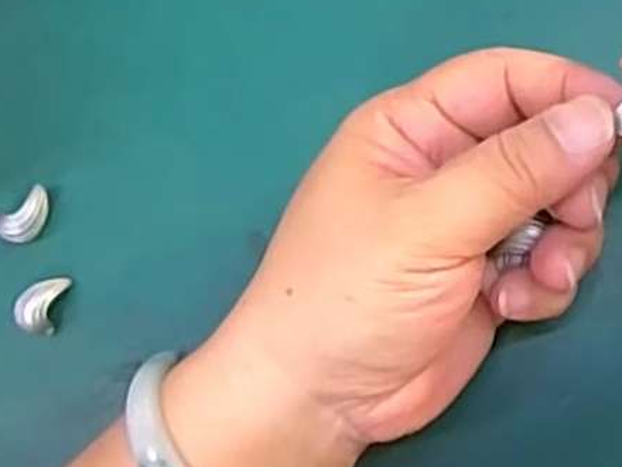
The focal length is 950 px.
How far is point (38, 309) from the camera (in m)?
0.305
